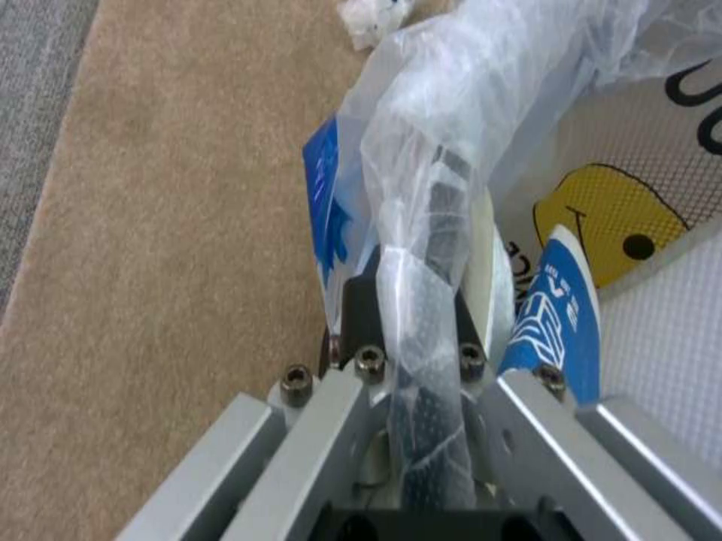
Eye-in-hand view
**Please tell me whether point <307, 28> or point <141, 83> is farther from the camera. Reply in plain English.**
For point <307, 28> versus point <141, 83>, the deeper object is point <307, 28>.

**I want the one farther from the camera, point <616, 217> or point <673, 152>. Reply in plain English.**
Of the pair point <616, 217> and point <673, 152>, the one farther out is point <616, 217>.

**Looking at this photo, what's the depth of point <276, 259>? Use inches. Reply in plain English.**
Point <276, 259> appears at a camera distance of 16.3 inches.

